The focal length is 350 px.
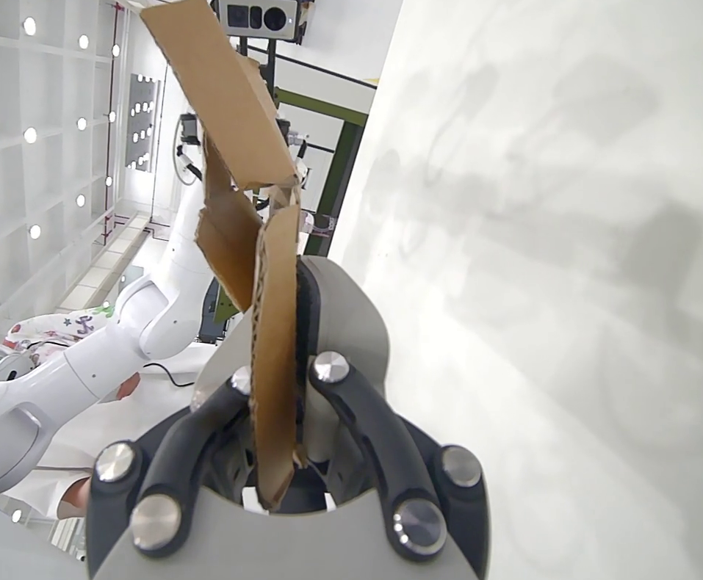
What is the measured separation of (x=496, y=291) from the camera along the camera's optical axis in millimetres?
281

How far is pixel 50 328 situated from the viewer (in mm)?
772

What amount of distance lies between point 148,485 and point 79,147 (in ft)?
24.692

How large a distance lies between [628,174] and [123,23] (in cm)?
824.5

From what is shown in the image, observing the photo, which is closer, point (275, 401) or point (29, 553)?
point (275, 401)

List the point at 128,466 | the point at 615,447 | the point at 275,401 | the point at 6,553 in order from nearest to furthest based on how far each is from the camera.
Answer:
1. the point at 128,466
2. the point at 275,401
3. the point at 615,447
4. the point at 6,553

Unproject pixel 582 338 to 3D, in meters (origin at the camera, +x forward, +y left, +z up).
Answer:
(0.215, -0.134, -0.028)

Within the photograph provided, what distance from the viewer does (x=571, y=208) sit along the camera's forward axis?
22.9cm

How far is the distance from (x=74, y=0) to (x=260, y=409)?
24.342 feet

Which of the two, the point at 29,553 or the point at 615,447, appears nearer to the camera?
the point at 615,447

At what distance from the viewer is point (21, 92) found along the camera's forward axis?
390.2 cm

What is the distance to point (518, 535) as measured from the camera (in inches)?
9.25

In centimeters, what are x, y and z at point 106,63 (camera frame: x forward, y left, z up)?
(538.1, 438.8, 410.0)

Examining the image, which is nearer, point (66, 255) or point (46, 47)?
point (46, 47)

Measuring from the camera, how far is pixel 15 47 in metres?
3.556

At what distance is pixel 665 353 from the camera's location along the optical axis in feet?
0.573

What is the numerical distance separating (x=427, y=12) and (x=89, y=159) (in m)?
7.478

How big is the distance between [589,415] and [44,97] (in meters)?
6.918

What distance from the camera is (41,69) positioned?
4.133 metres

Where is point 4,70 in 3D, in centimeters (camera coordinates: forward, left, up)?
(352.3, 442.3, 283.3)

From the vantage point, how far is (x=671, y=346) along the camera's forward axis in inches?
6.78

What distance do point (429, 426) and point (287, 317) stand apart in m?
0.287

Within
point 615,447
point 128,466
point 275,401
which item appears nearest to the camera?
point 128,466
